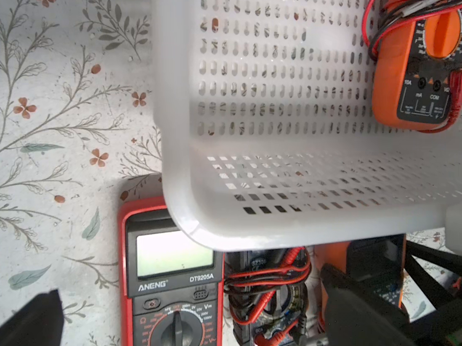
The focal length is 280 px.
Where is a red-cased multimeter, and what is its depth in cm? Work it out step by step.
Pixel: (171, 271)
Edge pixels: (121, 299), (222, 297)
Size in pixels = sqrt((222 - 121)^2 + (299 - 297)^2) = 101 px
Real size: about 8.4 cm
Distance from the camera = focal length * real size / size in pixels = 280 * 8.4 / 101 = 23.3 cm
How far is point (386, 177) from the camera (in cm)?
22.7
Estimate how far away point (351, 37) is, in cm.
27.4
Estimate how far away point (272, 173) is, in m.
0.222
